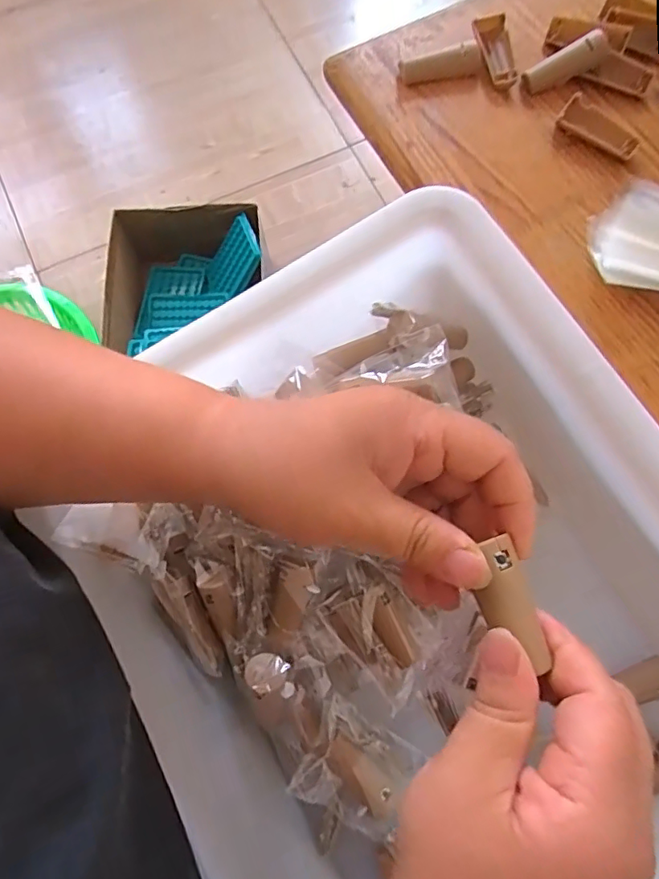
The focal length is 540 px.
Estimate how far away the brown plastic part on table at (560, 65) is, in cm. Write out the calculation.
Edges: (524, 90), (608, 40)
Actual span ≈ 6.1 cm
Span in the image = √((608 - 524)² + (90 - 40)²) = 98 px
Depth = focal length × actual span / span in the image = 540 × 6.1 / 98 = 33.6 cm
